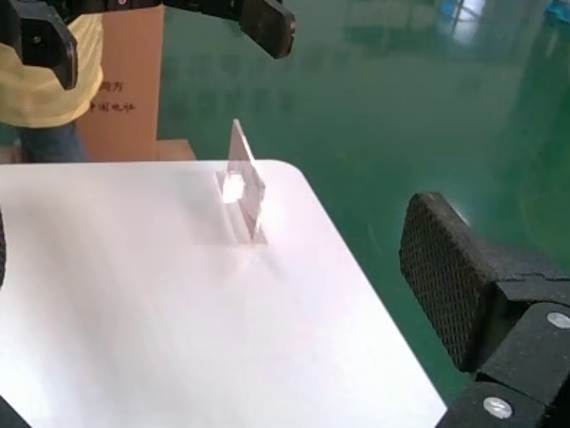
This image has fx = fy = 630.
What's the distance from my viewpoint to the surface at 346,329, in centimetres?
Roughly 69.8 centimetres.
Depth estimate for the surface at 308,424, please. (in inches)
Roughly 23.6 inches.
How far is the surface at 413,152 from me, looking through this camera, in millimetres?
Roughly 2395 millimetres.
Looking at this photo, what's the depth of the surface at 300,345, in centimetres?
Roughly 67.3 centimetres.
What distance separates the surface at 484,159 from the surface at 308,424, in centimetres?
Roughly 195.5 centimetres.
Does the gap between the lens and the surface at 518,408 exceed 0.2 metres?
No.
